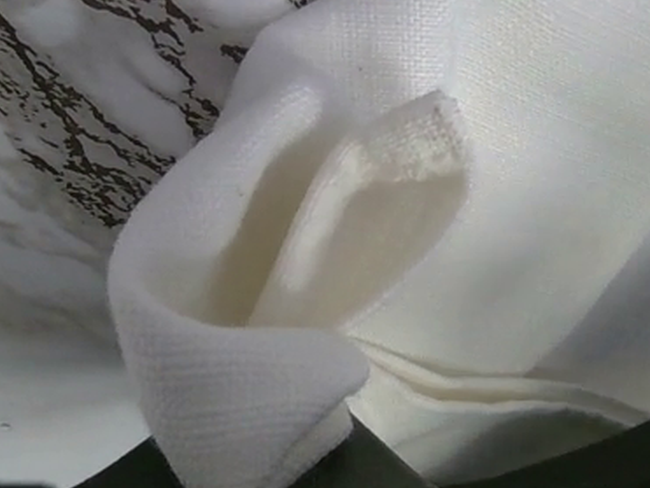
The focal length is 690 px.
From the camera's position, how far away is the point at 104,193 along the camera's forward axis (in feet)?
0.380

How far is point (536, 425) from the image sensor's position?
0.672 ft

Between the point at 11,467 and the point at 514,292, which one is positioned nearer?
the point at 11,467

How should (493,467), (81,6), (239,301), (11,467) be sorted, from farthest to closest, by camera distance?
(493,467) → (11,467) → (239,301) → (81,6)

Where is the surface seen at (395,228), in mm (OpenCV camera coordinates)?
(13, -3, 131)

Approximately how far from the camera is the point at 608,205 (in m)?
0.160

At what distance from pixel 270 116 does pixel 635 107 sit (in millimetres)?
81

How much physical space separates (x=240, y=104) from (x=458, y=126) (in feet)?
0.128

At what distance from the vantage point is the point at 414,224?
0.132 m

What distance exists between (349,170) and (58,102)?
1.89 inches

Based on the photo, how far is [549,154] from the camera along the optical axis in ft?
0.473

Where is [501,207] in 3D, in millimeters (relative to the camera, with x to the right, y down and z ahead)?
(38, -8, 147)

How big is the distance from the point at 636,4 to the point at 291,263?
3.10 inches

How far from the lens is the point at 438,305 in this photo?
0.519 ft

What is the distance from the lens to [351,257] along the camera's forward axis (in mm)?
130

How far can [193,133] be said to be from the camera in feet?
0.382

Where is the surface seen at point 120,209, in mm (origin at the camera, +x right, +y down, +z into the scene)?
(-36, -6, 119)

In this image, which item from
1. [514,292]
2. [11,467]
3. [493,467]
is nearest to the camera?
[11,467]

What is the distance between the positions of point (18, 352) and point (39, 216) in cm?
3.0

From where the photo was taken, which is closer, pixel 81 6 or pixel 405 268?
pixel 81 6

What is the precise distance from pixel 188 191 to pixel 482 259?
76 millimetres

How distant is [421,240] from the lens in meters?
0.133

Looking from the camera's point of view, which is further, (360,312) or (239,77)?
(360,312)
